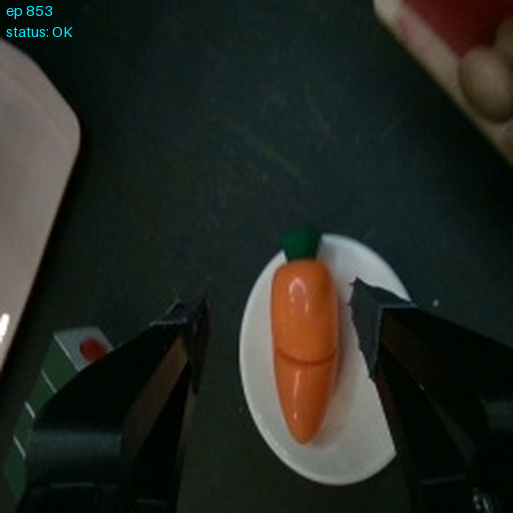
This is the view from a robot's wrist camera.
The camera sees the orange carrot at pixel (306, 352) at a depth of 22.8 cm.
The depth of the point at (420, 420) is 10.9 cm.
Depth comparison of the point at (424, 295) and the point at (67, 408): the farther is the point at (424, 295).
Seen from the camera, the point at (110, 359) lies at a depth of 9.5 cm.
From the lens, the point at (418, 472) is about 10.0 cm away.
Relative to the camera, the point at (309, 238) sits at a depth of 24.1 cm.
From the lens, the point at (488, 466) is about 7.0 cm away.
